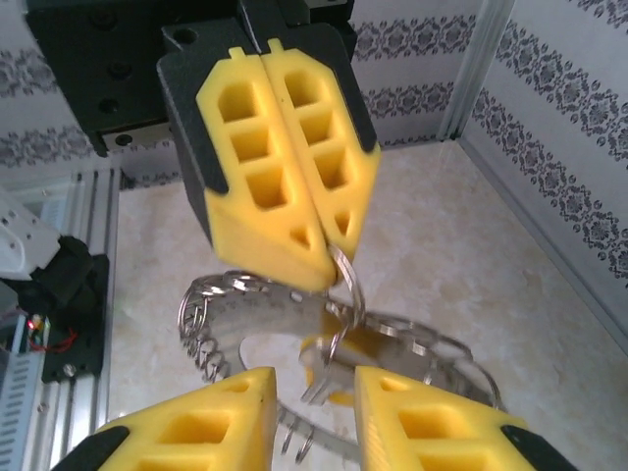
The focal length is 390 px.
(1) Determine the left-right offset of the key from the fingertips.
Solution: 0.4 in right.
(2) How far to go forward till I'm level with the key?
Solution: 1.0 in.
